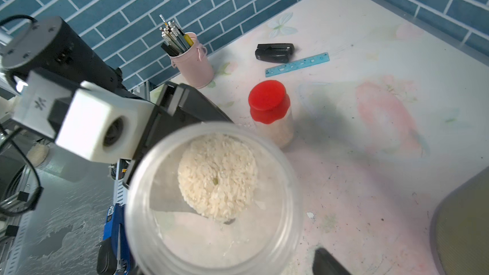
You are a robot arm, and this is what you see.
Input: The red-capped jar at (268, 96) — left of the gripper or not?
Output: no
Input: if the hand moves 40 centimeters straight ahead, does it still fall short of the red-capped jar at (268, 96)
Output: no
